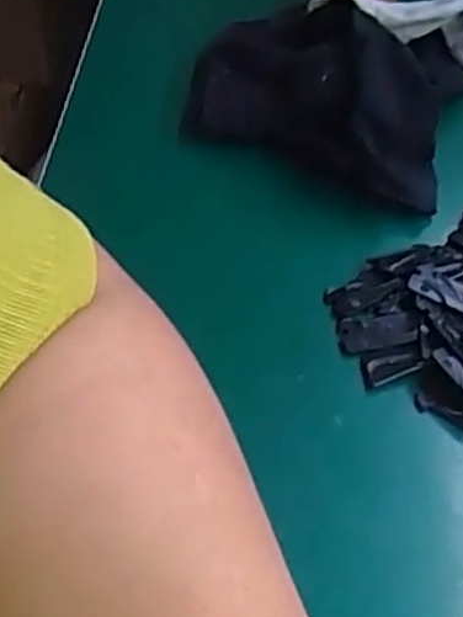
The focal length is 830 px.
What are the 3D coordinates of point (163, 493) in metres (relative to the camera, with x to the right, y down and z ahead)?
(-0.019, 0.051, 0.228)

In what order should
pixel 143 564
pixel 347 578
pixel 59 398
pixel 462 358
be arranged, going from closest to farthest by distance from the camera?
pixel 143 564, pixel 59 398, pixel 347 578, pixel 462 358

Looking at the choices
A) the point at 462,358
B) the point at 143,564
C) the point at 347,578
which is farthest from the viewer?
the point at 462,358

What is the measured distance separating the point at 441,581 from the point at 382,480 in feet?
0.140

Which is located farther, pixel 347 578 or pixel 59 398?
pixel 347 578

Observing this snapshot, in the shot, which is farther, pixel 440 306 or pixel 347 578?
pixel 440 306

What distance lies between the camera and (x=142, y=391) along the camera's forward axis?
0.802 feet

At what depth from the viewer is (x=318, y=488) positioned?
1.061ft

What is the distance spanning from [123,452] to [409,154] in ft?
0.710

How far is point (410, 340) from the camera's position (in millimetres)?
352

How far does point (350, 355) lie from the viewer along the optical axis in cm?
35.4

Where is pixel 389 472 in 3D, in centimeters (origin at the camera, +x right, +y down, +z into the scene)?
(6.2, 6.4, 32.5)

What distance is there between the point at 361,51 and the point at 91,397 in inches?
8.81

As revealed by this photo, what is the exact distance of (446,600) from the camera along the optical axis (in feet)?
0.965

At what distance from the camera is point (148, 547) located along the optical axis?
219 mm

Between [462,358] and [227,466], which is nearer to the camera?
[227,466]

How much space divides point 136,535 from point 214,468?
31 mm

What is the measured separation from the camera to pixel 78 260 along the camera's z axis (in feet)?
0.841

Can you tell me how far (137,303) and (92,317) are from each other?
0.071 ft

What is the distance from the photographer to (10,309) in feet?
0.760

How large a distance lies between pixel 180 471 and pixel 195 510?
12 millimetres

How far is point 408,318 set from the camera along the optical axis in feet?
1.176

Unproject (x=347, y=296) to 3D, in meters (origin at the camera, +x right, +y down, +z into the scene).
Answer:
(0.051, -0.005, 0.368)
